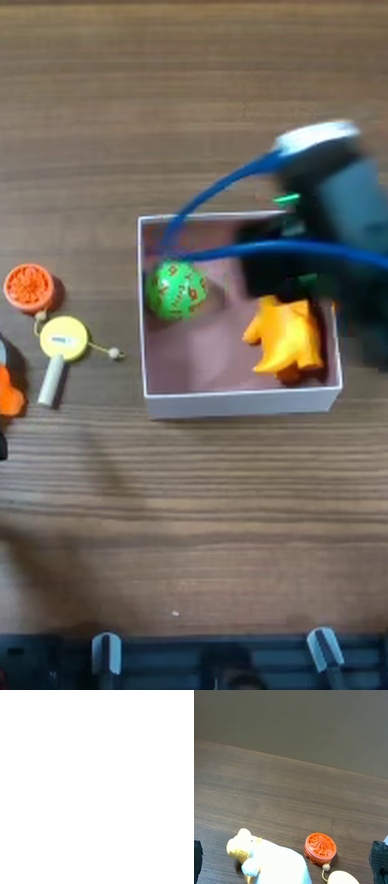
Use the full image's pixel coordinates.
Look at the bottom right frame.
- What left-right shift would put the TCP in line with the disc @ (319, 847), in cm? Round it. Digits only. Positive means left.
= -5
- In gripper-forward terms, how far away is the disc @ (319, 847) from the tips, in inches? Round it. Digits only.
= 6
